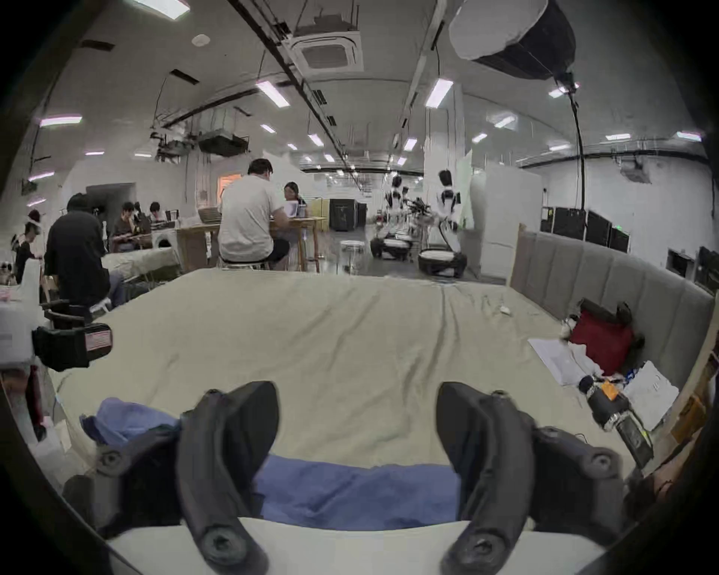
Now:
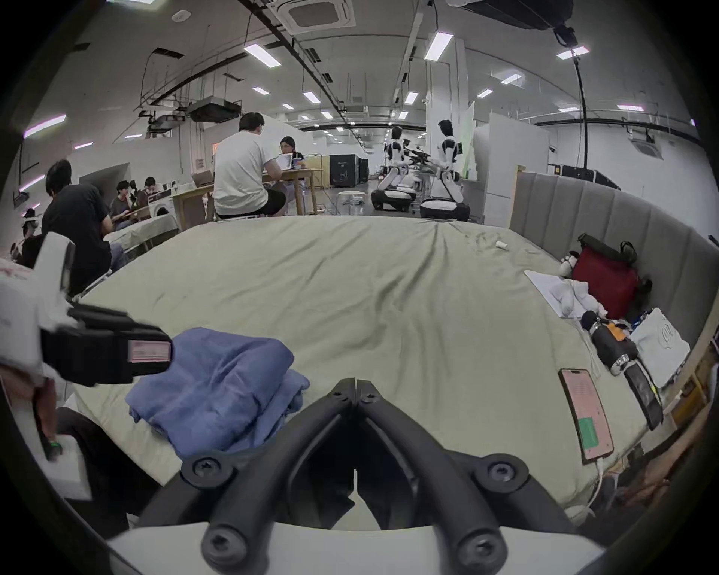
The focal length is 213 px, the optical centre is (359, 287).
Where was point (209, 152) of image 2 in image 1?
[215, 187]
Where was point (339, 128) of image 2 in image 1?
[340, 172]
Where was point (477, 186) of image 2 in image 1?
[473, 235]
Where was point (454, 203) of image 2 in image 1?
[452, 253]
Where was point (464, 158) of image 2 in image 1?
[461, 208]
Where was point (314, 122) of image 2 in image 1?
[317, 165]
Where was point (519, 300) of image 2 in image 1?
[525, 373]
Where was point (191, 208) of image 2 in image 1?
[193, 243]
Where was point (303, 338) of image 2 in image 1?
[338, 432]
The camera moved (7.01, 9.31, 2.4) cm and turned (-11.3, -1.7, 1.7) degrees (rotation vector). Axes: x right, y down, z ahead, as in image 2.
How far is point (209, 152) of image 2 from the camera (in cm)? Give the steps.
Match in image 1: (215, 187)
Lens distortion: too large to triangulate
Depth by eye ≈ 525.9 cm
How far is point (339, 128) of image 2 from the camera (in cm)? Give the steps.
Match in image 1: (340, 172)
Lens distortion: too large to triangulate
Depth by eye ≈ 634.7 cm
